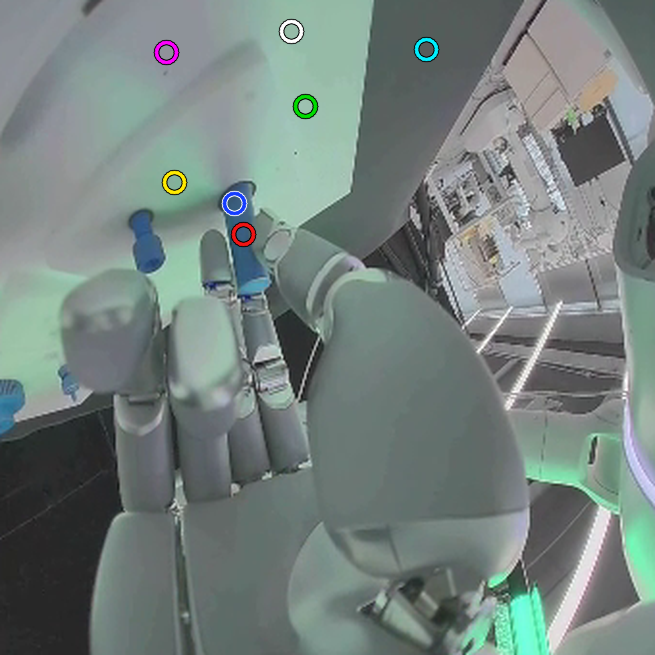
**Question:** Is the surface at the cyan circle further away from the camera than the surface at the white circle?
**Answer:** Yes.

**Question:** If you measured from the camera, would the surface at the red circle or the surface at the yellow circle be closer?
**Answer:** surface at the yellow circle

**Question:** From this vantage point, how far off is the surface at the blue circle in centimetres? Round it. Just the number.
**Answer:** 12

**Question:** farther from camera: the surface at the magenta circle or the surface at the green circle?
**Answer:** surface at the green circle

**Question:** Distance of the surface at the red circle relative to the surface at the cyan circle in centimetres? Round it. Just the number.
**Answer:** 14

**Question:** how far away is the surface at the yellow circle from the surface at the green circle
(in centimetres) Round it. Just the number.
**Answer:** 7

